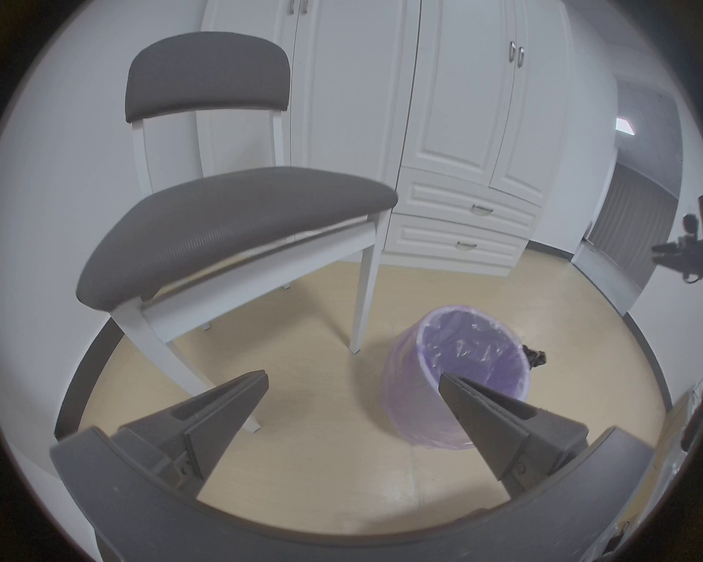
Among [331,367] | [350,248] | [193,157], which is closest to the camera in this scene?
[350,248]

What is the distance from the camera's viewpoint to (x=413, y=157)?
1.943 feet

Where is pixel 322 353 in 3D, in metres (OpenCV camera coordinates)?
(-0.082, 0.206, 0.519)

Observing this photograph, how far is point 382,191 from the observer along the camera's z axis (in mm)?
248

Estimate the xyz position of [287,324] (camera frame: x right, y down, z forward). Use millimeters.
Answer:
(-205, 138, 587)

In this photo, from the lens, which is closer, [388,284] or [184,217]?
[184,217]

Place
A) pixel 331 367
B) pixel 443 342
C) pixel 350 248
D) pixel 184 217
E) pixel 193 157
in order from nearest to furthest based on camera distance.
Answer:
pixel 184 217
pixel 350 248
pixel 443 342
pixel 331 367
pixel 193 157

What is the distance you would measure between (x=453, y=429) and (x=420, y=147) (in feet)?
2.60

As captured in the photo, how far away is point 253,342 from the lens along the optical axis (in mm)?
521

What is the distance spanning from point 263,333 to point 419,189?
0.76 meters

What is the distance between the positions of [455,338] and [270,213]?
0.42m

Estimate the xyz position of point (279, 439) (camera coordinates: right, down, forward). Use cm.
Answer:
(-15.7, 35.1, 32.8)

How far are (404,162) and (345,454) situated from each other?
2.889 feet

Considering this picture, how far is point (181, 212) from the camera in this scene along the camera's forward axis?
0.14 m

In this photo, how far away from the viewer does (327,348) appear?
0.53m

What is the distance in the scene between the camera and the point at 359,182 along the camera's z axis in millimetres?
275

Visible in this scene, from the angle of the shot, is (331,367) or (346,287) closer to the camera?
(331,367)

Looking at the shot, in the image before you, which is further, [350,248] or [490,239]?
[490,239]

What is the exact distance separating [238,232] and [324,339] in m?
0.48

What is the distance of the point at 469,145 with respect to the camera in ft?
1.78

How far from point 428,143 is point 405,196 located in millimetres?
218

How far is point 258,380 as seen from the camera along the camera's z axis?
0.09 meters

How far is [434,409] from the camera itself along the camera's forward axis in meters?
0.23
